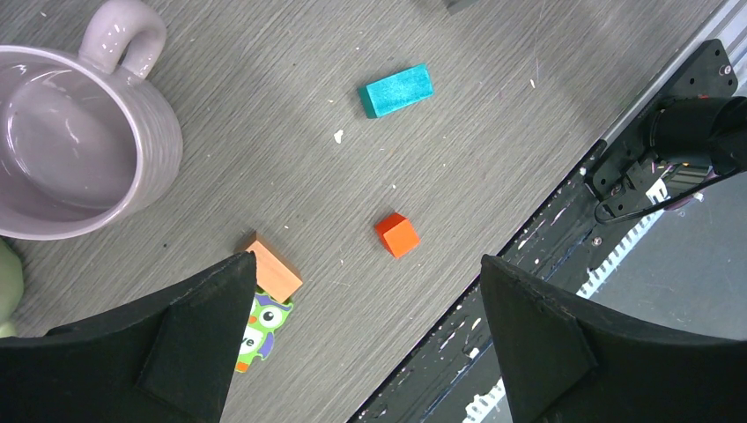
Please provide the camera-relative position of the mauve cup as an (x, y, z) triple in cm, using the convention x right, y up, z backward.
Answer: (-18.7, 5.4, -25.0)
